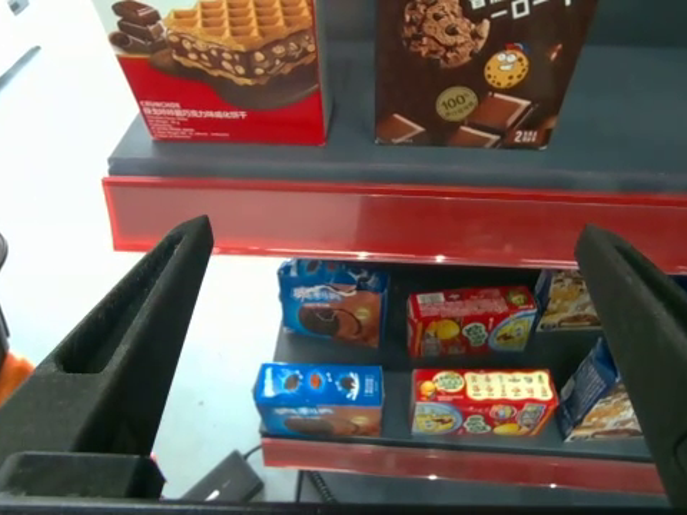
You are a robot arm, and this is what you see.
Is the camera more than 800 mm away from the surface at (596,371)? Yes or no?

no

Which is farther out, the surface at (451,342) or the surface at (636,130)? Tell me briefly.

Farther: the surface at (451,342)

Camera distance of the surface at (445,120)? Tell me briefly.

Somewhere near 240 mm.

